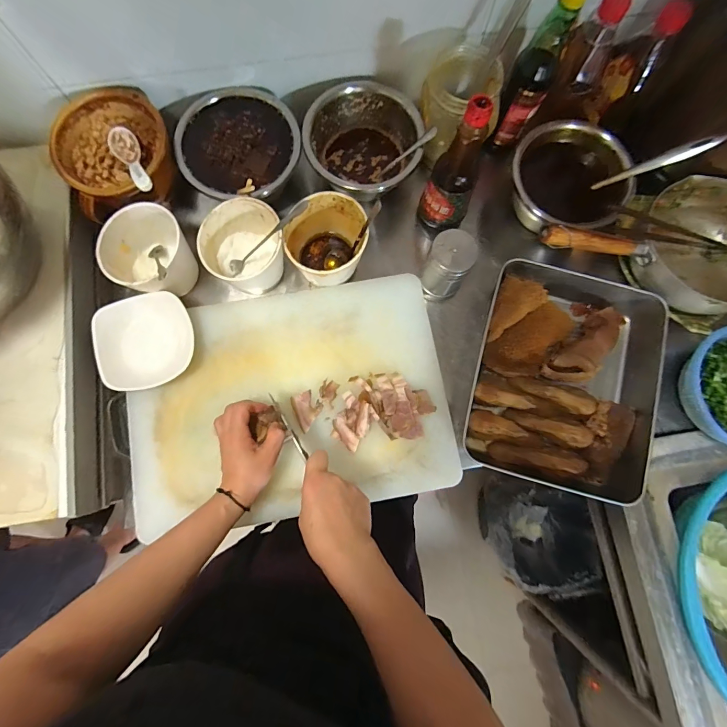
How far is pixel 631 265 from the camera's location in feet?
1.866

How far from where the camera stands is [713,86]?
1.690 ft

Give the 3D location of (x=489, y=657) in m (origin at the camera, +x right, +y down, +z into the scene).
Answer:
(0.381, 0.888, 1.149)

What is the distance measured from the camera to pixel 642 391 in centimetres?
53.5

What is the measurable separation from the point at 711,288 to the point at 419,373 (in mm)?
487

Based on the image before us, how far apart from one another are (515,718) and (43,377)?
4.847ft

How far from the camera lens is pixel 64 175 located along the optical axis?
0.513 meters

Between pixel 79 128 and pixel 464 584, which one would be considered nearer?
pixel 79 128

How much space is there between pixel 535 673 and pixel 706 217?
128.2 cm

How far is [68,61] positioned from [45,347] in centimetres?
40.7

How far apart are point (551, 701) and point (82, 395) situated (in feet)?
4.613

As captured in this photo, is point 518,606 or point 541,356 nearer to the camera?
point 541,356

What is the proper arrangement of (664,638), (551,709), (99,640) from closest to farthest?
1. (99,640)
2. (664,638)
3. (551,709)

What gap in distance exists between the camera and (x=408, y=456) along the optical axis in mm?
525

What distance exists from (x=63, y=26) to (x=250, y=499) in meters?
0.670

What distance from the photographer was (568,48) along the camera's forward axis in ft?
1.684

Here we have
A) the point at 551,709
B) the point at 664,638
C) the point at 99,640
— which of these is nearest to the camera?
the point at 99,640

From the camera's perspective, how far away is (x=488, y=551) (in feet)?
3.965

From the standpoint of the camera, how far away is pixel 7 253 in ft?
1.487

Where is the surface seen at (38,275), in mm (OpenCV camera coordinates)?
(-440, -119, 516)

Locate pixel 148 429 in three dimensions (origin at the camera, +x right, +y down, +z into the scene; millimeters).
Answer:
(-291, 89, 517)

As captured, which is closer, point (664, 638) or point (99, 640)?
point (99, 640)

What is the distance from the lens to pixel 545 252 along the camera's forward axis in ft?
2.179
